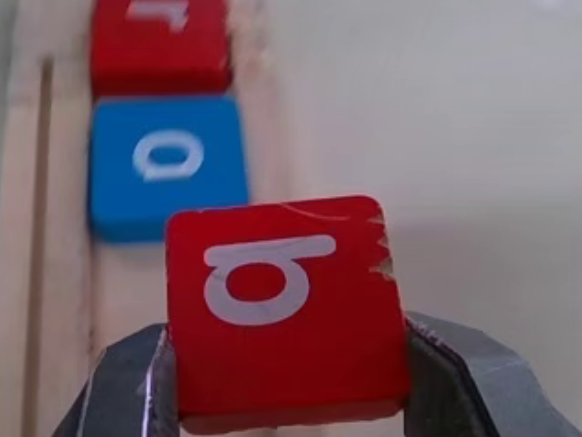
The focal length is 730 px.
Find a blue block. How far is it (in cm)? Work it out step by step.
Pixel: (167, 153)
Edges: (90, 172), (245, 165)
Span in the image = √((245 − 90)² + (172 − 165)²) = 155 px
Actual span ≈ 3.2 cm
Depth = focal length × actual span / span in the image = 730 × 3.2 / 155 = 15.1 cm
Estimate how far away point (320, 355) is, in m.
0.093
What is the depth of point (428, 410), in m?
0.084
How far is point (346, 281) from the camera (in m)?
0.098
